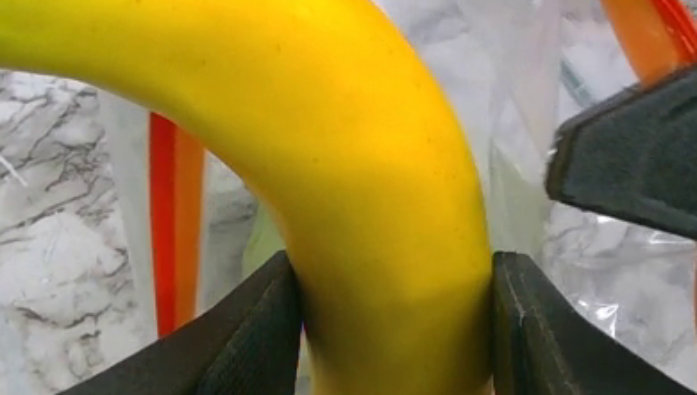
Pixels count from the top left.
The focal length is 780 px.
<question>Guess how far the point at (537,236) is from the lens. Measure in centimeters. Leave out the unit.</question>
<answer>41.3</answer>
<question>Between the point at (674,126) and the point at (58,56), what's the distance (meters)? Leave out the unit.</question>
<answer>0.089</answer>
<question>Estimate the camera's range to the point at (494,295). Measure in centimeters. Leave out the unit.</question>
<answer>12.8</answer>
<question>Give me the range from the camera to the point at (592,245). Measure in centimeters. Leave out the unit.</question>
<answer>43.3</answer>
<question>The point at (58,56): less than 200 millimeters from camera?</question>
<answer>yep</answer>
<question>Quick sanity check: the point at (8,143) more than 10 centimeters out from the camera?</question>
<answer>yep</answer>
